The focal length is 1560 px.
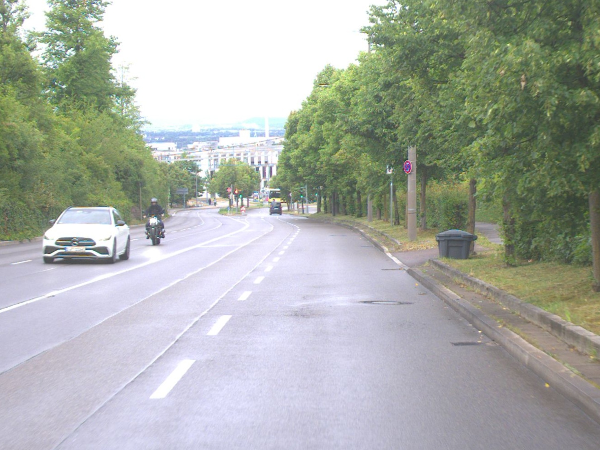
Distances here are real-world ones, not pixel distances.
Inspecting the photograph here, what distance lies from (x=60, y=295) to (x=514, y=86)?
10655 millimetres

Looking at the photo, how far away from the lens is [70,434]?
10.5m

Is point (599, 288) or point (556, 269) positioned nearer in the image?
point (599, 288)

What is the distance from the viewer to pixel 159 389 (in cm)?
1329

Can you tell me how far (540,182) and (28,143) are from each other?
43945 mm

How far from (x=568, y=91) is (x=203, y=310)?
7185 millimetres

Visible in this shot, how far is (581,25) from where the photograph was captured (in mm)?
19229

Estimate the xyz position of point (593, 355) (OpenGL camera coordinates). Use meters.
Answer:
(2.73, -1.21, -14.50)

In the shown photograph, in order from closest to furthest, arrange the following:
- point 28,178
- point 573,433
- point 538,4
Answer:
point 573,433 → point 538,4 → point 28,178

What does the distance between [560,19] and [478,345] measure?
4226 millimetres

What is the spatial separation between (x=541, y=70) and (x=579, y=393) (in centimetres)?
582

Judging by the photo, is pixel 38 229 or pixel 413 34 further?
pixel 38 229

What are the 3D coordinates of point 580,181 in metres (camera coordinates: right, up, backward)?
(3.23, 0.49, -17.94)

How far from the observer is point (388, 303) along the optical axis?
80.3ft

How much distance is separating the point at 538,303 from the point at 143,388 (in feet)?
24.9

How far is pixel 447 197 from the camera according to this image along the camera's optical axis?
53.7 m

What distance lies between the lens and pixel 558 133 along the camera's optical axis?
1774 cm

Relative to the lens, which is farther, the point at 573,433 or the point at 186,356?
the point at 186,356

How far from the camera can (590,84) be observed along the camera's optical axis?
1983cm

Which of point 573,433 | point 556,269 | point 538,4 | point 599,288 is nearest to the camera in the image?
point 573,433

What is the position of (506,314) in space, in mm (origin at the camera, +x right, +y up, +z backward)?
(2637, -1132, -19913)

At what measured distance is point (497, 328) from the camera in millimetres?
18930

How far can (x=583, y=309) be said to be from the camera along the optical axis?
1769cm
